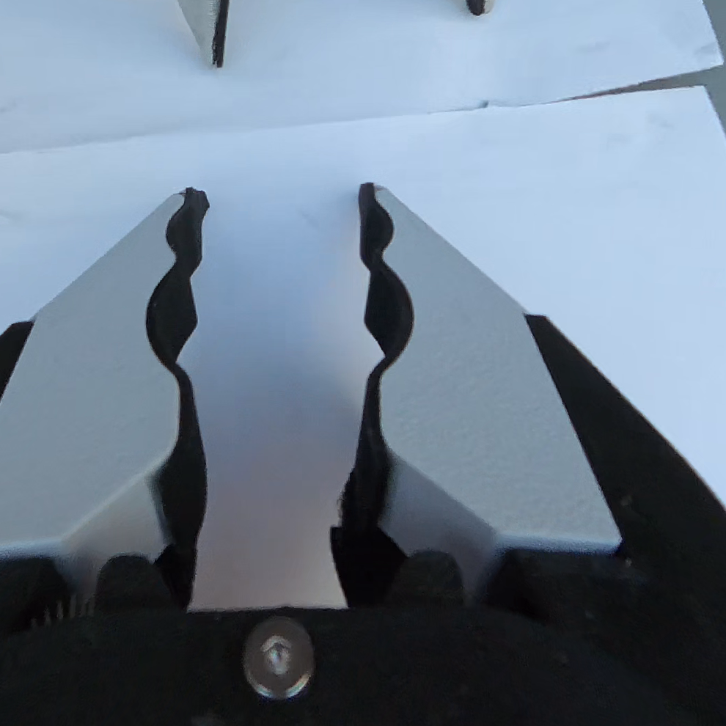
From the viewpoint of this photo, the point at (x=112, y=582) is 6.1 centimetres away.
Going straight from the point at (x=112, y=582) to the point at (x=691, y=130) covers 17.6 centimetres.
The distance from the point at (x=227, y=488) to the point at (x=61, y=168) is 9.4 centimetres.
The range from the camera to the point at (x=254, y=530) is 14.3 centimetres.
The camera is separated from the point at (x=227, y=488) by 14.3 centimetres.
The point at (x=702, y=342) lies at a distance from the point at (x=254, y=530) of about 11.7 centimetres.
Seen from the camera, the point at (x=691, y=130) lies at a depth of 16.4 centimetres.
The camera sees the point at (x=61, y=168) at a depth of 14.3 centimetres.
